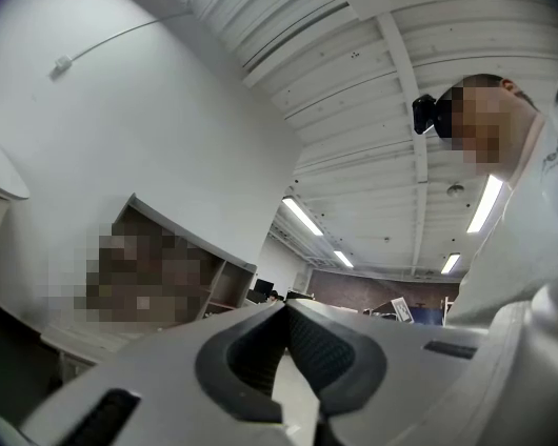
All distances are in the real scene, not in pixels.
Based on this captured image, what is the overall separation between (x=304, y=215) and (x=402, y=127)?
79.85 inches

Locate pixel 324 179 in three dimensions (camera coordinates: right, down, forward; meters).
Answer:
(0.728, -0.697, 2.439)

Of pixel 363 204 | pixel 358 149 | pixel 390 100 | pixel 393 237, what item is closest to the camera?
pixel 390 100

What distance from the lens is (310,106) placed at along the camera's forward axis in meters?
1.446

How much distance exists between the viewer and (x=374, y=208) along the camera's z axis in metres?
2.679

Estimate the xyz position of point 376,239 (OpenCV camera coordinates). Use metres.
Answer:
(2.422, 0.399, 3.604)

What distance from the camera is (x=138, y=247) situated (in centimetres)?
65.8

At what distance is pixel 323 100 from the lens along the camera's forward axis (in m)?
1.335

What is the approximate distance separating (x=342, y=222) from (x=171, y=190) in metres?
3.319

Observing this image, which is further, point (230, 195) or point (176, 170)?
point (230, 195)

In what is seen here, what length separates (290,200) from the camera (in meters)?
2.615

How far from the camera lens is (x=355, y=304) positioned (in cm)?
498.4

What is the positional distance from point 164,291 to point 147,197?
540mm

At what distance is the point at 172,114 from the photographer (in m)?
0.775

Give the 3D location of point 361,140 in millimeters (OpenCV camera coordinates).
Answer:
(959, -962, 1618)

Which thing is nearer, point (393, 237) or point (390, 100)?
point (390, 100)

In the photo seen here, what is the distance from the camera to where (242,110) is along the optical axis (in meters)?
1.205

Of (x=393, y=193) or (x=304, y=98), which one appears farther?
(x=393, y=193)

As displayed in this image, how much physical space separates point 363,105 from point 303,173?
4.346 ft

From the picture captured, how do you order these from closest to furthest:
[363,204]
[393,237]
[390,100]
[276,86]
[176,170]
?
[176,170]
[390,100]
[276,86]
[363,204]
[393,237]

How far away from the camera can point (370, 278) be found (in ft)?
17.680

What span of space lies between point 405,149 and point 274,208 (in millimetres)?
1666

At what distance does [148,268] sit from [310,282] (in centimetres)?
621.9
